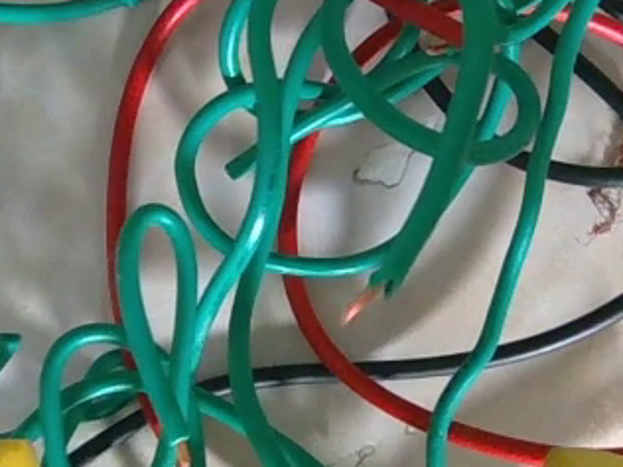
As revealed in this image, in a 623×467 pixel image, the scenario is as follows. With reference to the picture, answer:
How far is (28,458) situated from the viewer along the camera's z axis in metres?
0.09

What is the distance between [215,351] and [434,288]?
0.123 feet

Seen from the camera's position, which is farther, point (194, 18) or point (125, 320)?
point (194, 18)

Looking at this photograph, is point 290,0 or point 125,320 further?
point 290,0

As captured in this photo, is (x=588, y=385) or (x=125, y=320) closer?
(x=125, y=320)

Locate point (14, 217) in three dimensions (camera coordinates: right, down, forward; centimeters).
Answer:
(-4.8, -0.3, 12.5)

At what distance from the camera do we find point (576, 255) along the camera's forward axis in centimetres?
13.3

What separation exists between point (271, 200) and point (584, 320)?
6.3cm

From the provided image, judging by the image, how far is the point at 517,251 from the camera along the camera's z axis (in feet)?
0.40

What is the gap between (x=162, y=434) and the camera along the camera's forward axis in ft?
0.36

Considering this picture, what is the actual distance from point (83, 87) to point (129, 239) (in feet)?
0.10

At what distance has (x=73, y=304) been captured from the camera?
0.410 feet

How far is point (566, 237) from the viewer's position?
0.436 ft

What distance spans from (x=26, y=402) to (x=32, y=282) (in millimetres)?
19

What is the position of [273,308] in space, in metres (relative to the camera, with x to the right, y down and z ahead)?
(-0.006, 0.012, 0.128)

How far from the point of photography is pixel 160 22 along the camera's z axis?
0.412 ft

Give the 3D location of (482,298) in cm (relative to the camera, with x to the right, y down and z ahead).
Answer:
(2.8, 1.1, 13.1)

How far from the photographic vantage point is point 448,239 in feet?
0.43

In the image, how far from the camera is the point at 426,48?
119 mm
